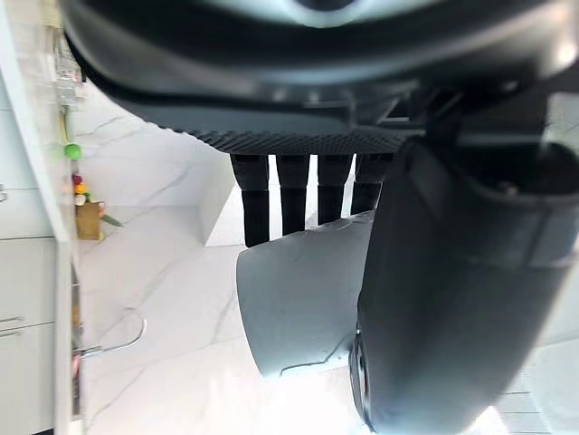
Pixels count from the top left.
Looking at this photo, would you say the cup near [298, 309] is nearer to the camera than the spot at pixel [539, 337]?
No.

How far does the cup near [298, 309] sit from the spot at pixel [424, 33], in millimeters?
87mm.

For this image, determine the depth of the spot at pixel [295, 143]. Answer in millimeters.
71mm.

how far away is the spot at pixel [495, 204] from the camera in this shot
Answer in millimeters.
40mm.

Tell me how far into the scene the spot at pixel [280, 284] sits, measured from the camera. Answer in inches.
4in.

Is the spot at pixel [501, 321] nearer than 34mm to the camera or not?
No.

